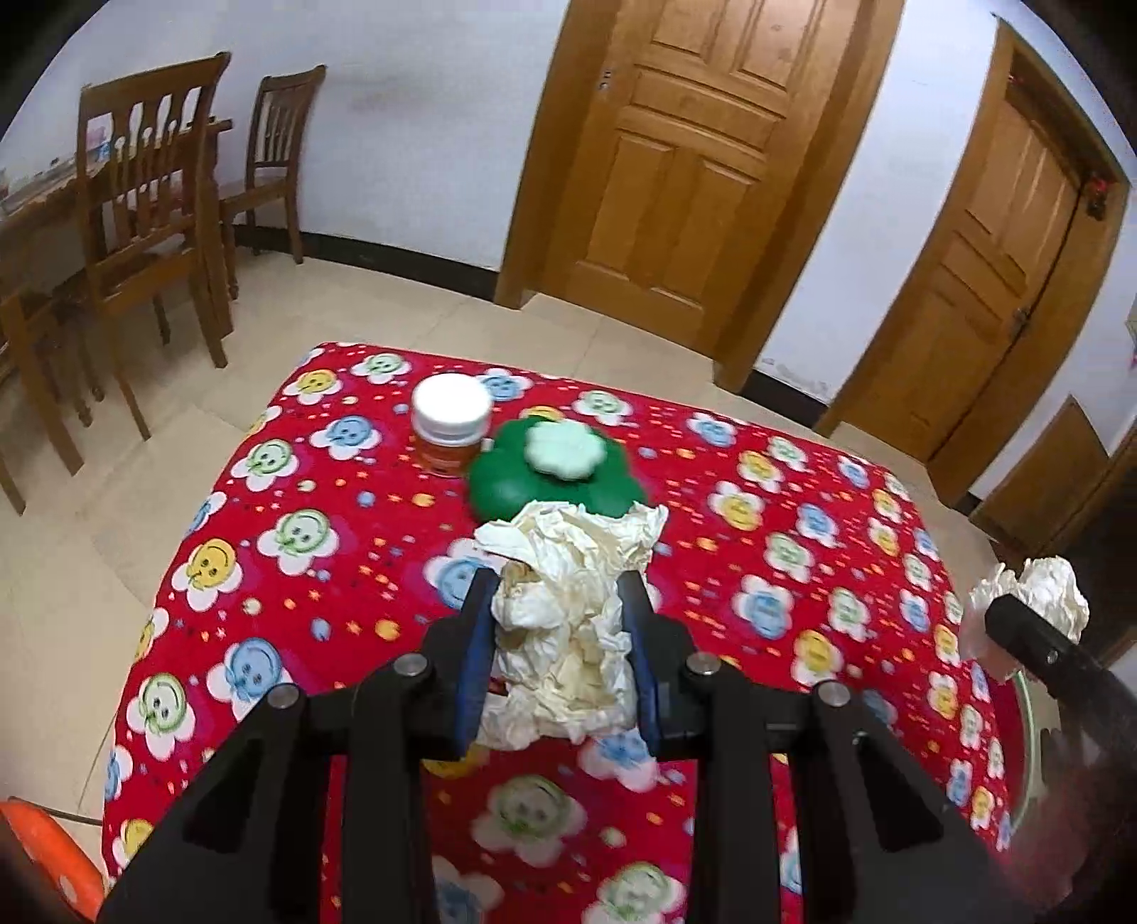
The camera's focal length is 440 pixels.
Would the white-capped jar lead if the tissue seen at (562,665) and the white-capped jar got reeled in toward the camera together? no
Relative to the tissue, does the white-capped jar belong to the background or the foreground of the shot? the background
